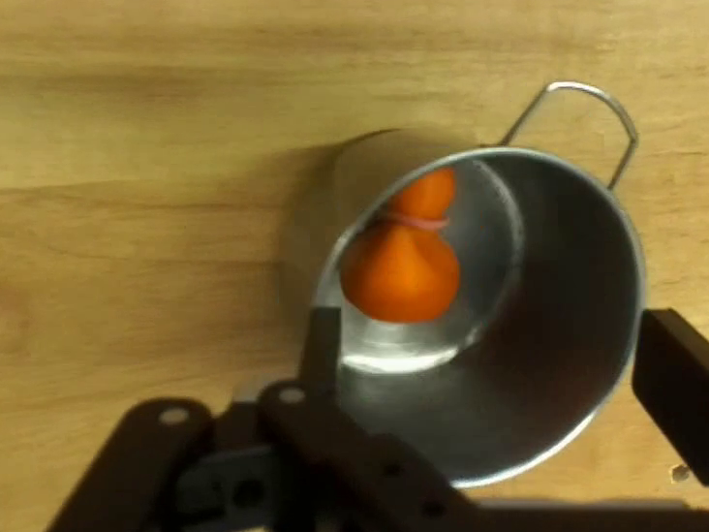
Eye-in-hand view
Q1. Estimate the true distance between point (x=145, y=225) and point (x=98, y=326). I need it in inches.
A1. 1.4 in

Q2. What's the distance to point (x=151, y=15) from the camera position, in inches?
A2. 8.0 in

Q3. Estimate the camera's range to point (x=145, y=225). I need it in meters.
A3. 0.221 m

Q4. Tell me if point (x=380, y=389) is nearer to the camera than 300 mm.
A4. yes

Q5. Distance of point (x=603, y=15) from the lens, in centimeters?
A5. 23.8 cm

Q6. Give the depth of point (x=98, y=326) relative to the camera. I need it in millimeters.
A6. 227 mm

